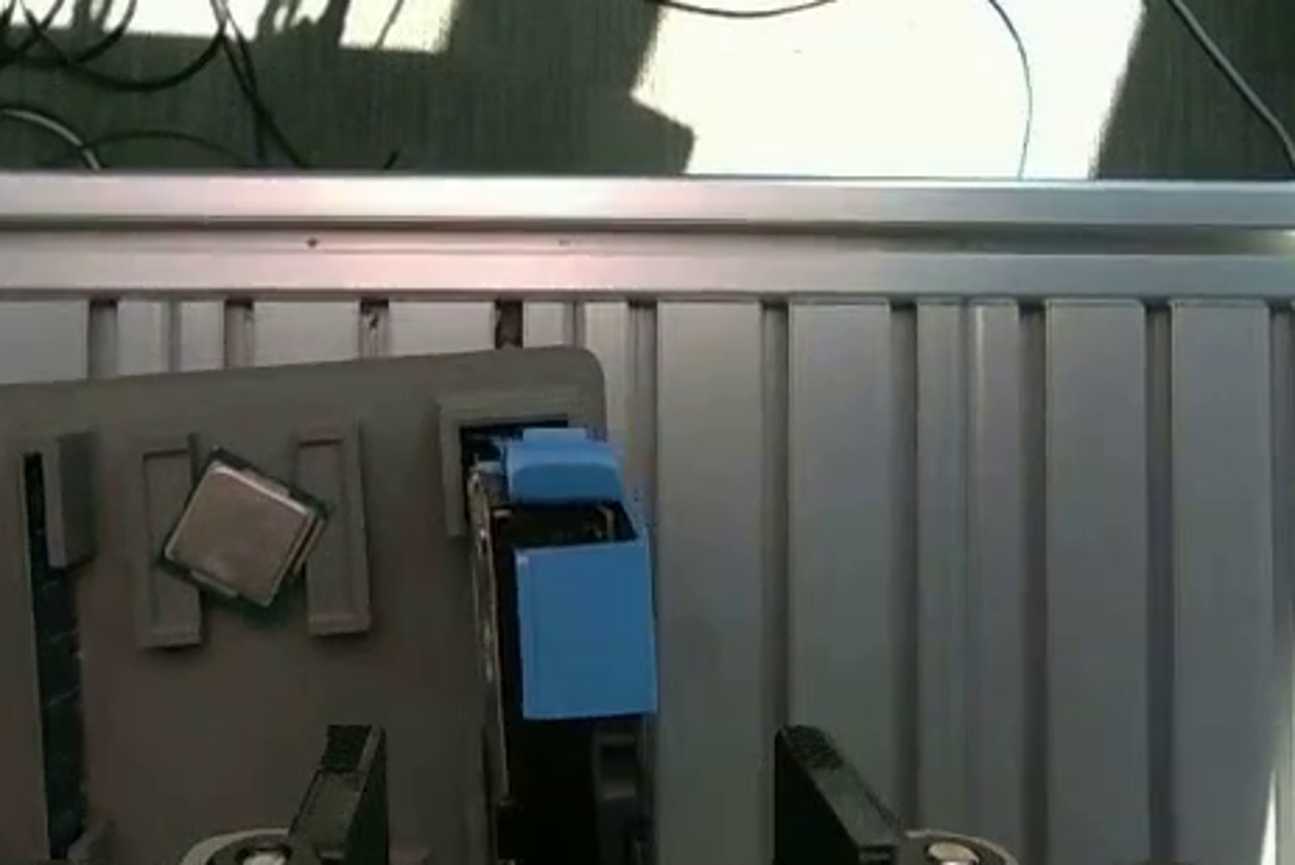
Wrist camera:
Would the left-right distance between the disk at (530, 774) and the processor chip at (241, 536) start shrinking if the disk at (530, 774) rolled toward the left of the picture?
yes
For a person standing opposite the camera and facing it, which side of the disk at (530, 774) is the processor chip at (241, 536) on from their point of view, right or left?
right
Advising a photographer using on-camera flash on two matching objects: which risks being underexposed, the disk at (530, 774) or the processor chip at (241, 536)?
the processor chip
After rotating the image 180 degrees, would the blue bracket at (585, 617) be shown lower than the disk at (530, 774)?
yes
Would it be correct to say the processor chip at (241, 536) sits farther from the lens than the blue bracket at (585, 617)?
yes
